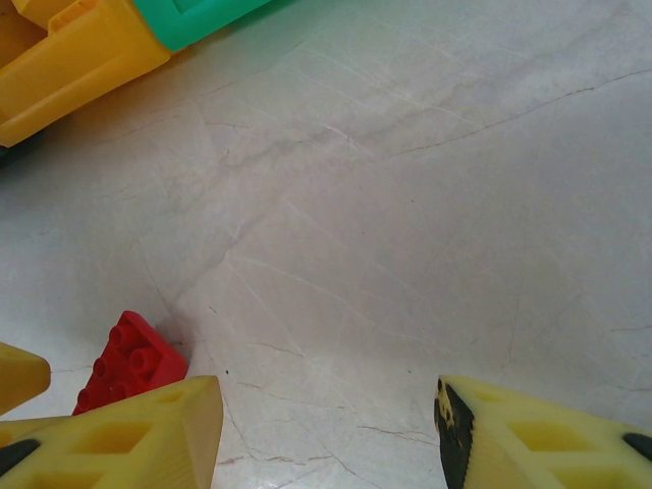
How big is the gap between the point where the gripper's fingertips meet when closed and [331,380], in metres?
0.054

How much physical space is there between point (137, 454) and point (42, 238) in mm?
227

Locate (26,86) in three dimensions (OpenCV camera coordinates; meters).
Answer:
(-0.138, -0.075, 0.186)

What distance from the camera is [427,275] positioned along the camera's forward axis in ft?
0.443

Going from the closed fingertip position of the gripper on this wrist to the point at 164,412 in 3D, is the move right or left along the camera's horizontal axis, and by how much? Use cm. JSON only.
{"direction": "left", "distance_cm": 3.0}

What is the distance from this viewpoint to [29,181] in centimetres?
24.9

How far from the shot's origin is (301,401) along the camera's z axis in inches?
5.88

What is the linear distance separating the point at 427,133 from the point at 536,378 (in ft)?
0.283

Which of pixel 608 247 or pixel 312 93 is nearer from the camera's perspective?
pixel 608 247

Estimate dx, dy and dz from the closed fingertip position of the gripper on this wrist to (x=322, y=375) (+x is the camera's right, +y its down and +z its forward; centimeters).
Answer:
(-0.1, 1.3, 5.4)

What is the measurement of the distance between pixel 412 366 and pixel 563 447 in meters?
0.066

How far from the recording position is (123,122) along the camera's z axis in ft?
0.707

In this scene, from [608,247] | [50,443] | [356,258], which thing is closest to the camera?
[50,443]

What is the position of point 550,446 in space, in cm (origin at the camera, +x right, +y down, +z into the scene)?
(4.1, 3.6, 7.1)

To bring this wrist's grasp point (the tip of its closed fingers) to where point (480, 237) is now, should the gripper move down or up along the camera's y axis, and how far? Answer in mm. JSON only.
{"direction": "up", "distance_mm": 38}

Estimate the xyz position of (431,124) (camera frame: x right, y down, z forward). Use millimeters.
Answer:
(39, -43, 141)

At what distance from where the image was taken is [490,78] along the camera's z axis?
0.439ft

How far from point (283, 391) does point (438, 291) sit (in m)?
0.070

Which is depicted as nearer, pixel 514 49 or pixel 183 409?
pixel 183 409

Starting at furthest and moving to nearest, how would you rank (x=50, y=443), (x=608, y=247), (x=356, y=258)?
(x=356, y=258)
(x=608, y=247)
(x=50, y=443)

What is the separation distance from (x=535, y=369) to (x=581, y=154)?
0.066 meters

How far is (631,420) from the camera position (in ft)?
0.350

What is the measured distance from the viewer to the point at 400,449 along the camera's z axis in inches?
5.18

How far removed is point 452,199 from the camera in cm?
13.5

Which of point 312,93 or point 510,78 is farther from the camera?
point 312,93

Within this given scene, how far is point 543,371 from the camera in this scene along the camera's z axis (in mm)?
117

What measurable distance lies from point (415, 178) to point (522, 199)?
35 mm
